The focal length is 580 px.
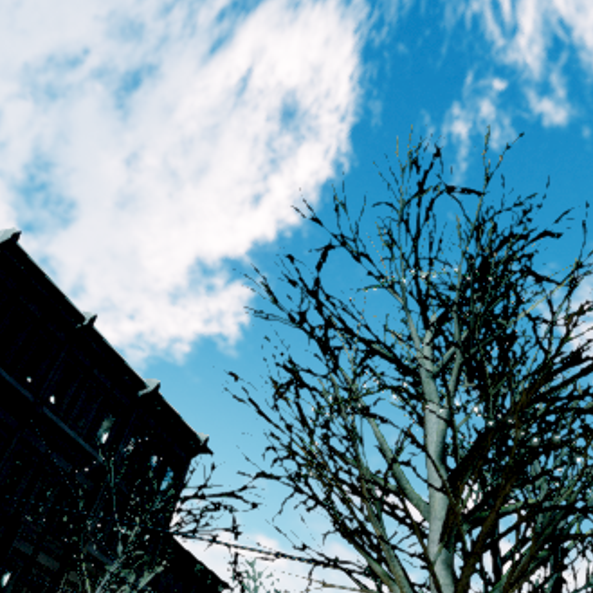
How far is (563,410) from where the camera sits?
5.55 meters

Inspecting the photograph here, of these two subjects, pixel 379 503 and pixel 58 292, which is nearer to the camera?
pixel 379 503

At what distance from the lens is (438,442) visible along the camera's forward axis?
6.48m

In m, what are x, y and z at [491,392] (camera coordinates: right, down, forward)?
(1.68, 0.80, 5.69)

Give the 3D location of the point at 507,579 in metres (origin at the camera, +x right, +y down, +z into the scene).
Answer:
(1.54, 2.11, 5.09)

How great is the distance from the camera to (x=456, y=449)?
19.0 feet

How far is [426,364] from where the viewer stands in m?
7.59

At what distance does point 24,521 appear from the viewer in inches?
823

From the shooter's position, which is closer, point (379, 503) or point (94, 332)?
point (379, 503)

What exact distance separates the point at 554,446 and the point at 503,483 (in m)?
0.48

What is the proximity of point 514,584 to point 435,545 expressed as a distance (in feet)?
2.98

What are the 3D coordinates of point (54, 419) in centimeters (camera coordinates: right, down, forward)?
(-938, 465, 2187)

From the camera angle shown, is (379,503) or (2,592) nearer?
(379,503)

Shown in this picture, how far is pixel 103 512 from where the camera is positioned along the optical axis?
24.4 metres

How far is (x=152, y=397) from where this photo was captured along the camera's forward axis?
87.8 feet

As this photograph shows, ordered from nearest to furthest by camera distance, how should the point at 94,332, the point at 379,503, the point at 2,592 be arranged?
the point at 379,503, the point at 2,592, the point at 94,332

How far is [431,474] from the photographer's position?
638cm

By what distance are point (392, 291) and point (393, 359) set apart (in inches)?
34.0

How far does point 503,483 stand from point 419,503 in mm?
1394

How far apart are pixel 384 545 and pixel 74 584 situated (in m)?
21.4

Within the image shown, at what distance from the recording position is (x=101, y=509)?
955 inches

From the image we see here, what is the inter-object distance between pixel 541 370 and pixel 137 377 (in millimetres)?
22537

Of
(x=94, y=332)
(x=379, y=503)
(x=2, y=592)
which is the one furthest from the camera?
(x=94, y=332)
